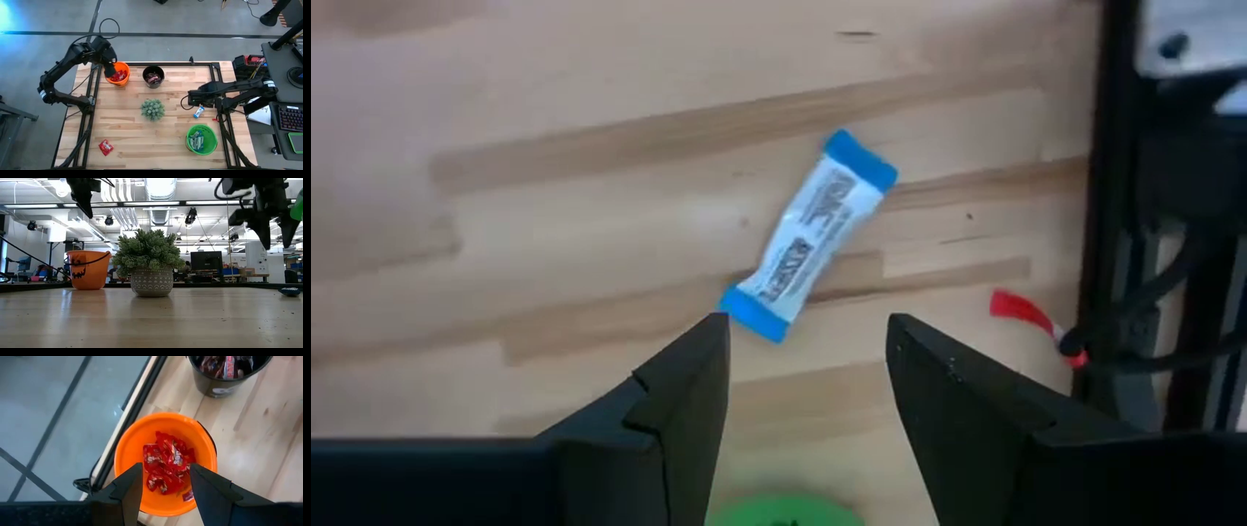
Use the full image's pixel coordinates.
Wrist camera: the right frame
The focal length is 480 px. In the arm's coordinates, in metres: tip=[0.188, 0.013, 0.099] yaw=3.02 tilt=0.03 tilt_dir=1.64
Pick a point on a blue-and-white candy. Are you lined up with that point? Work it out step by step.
Blue-and-white candy: pixel (809, 252)
Spot straight below the gripper: (800, 213)
Error right in the picture ≈ 0.004 m
Error up in the picture ≈ -0.016 m
Picture right, in the arm's axes = (cos(yaw), sin(yaw)) = (cos(3.02), sin(3.02)) = (-0.993, 0.121)
Picture up, in the arm's axes = (-sin(yaw), cos(yaw)) = (-0.121, -0.993)
Move = error right × picture right + error up × picture up = 0.004 × (-0.993, 0.121) + (-0.016) × (-0.121, -0.993) = (-0.002, 0.016) m
Target = tip + move = (0.188, 0.013) + (-0.002, 0.016) = (0.186, 0.029) m
Distance to move = √((-0.002)² + 0.016²) = 0.016 m
Lined up (within 0.02 m)? 0.016 < 0.02, so yes
